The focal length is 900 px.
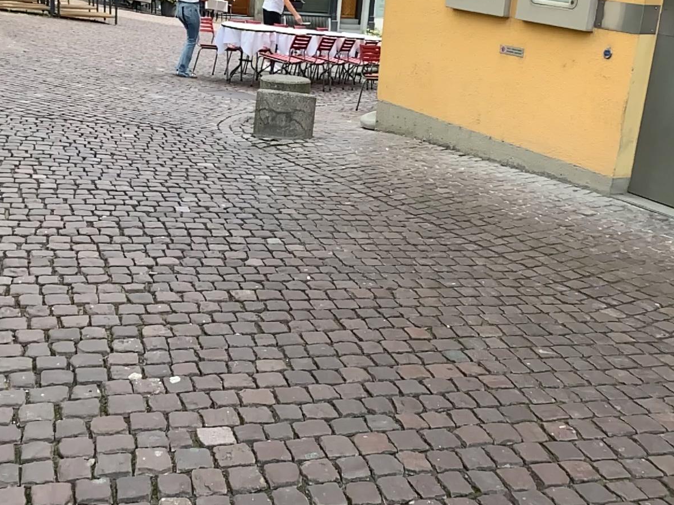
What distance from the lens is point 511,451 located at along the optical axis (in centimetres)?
269

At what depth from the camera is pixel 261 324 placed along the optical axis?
11.3ft

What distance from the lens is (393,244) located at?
4705 millimetres

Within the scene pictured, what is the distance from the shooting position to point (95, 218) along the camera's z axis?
4.54 metres

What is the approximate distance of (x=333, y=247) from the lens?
14.8 ft

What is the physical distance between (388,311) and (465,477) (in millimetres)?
1265

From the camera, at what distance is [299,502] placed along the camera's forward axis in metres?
2.33

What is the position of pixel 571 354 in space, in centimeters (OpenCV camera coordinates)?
(89, 39, 347)

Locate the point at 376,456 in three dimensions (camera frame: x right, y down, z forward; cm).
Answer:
(11, 57, 259)

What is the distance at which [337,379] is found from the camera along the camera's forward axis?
3.05m

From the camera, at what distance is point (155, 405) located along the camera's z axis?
274 cm

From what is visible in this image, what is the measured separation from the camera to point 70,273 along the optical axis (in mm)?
3758

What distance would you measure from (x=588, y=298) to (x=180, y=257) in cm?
186

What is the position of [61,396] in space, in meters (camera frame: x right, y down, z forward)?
(-0.82, 0.43, 2.73)
